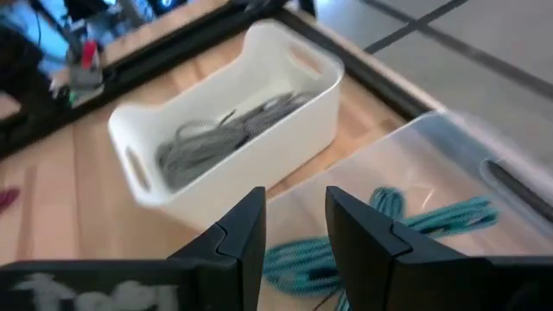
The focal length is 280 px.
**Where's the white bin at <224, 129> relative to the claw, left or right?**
left

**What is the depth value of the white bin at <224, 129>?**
approx. 28 cm

